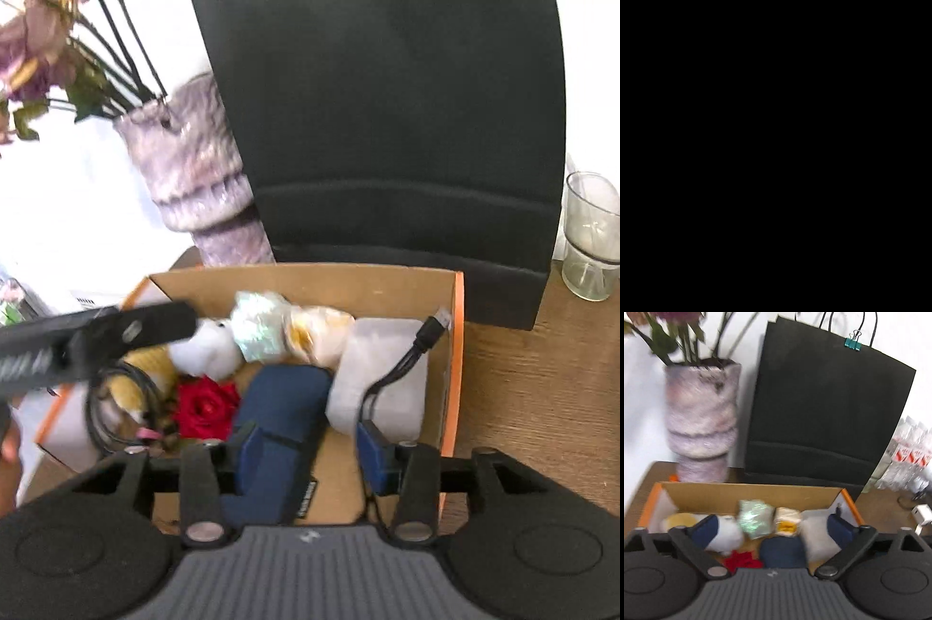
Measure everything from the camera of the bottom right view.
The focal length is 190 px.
The estimated depth of the mottled purple vase located at 701,415 from the camera is twenty-four centimetres.
Comparing how far pixel 690,374 and the black paper bag located at 827,402 are from the camera, the farther is the black paper bag located at 827,402.
In this photo, of pixel 700,560 and pixel 853,406, the more distant one is pixel 853,406.
Of pixel 769,512 and pixel 722,389, the shallower in depth is pixel 722,389.
Straight-line distance, the mottled purple vase located at 701,415 to the black paper bag located at 827,402: nineteen centimetres.
Pixel 769,512 and pixel 700,560 are twenty-two centimetres apart.
